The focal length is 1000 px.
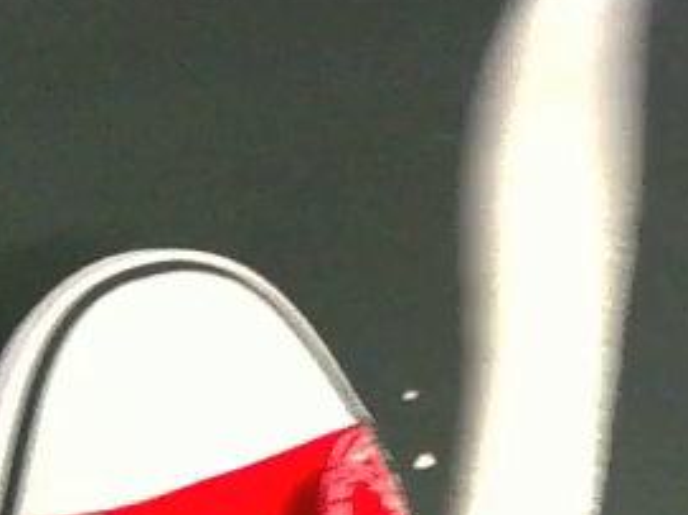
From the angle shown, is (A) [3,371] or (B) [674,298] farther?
(B) [674,298]

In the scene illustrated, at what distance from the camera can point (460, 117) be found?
30.3cm

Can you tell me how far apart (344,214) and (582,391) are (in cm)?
8.1

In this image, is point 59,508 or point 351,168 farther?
point 351,168

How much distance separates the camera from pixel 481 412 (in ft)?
0.840

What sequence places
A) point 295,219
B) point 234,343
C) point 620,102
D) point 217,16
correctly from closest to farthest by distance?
point 234,343 → point 295,219 → point 217,16 → point 620,102

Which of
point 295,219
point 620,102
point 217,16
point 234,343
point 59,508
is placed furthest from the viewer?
point 620,102

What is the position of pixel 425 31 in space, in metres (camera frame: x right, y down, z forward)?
(0.024, -0.067, 0.315)

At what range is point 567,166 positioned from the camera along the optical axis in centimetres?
31.2

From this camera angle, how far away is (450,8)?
1.065 ft

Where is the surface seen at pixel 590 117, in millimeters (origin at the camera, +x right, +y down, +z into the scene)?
(77, -43, 327)

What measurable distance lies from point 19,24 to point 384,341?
0.401ft

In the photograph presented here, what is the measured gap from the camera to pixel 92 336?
0.179 m

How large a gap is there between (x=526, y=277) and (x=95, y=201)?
0.121m

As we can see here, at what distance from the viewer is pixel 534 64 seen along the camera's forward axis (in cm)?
32.8

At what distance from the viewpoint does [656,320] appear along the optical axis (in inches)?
11.64

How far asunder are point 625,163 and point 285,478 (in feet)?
0.618

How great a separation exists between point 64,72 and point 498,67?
13.5cm

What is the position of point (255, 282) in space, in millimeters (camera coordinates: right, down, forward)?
(-18, 5, 199)

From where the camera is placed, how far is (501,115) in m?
0.311

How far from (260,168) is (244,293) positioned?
3.03 inches

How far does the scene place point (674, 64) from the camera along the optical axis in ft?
1.171

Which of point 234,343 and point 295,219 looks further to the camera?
point 295,219
